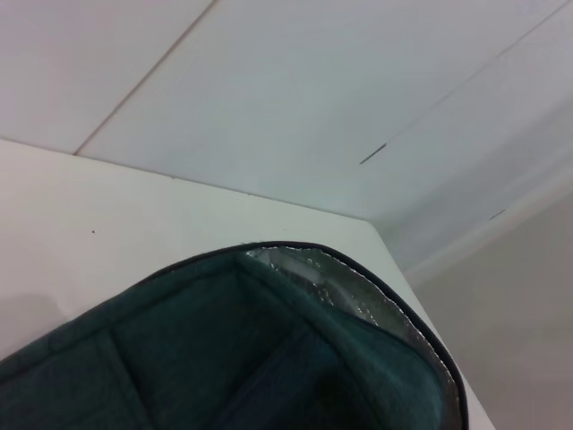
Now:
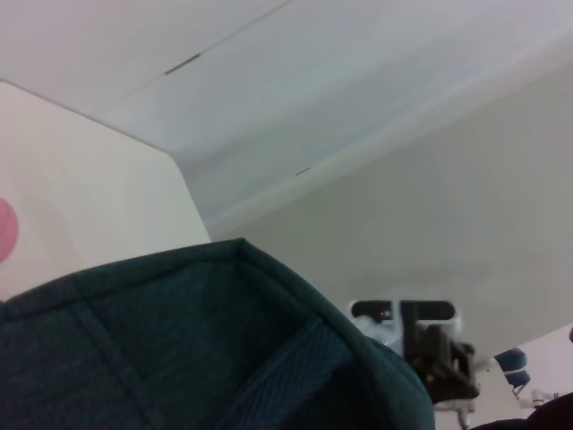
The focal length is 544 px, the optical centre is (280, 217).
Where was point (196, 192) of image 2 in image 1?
[394, 247]
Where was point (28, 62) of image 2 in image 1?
[266, 178]
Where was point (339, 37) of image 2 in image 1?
[508, 102]
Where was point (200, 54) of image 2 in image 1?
[386, 143]
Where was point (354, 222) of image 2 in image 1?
[562, 259]
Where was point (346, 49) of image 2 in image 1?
[518, 109]
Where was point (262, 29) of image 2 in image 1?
[436, 114]
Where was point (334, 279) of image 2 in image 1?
[548, 319]
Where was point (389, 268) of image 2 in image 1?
out of view
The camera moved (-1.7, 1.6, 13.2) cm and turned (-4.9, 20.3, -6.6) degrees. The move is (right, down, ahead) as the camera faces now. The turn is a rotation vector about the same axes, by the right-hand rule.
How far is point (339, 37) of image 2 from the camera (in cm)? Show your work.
Same point in image 1: (508, 102)
Lens distortion: small
Corrected for the turn = (508, 102) rotated by (4.9, -20.3, 6.6) degrees = (319, 78)
Parallax in y = 78 - 37 = 41 px
Pixels from centre = 78 - 217 = -139 px
Depth = (focal length * move down - pixels from centre * move ahead) / parallax = (544 * 1.6 - (-139) * 13.2) / 41 = (870.4 - (-1834.8)) / 41 = 2705.2 / 41 = 66.0 cm
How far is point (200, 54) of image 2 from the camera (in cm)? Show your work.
Same point in image 1: (386, 143)
Lens distortion: small
Corrected for the turn = (386, 143) rotated by (4.9, -20.3, 6.6) degrees = (202, 97)
Parallax in y = 97 - 54 = 43 px
Pixels from centre = 97 - 217 = -120 px
Depth = (focal length * move down - pixels from centre * move ahead) / parallax = (544 * 1.6 - (-120) * 13.2) / 43 = (870.4 - (-1584)) / 43 = 2454.4 / 43 = 57.1 cm
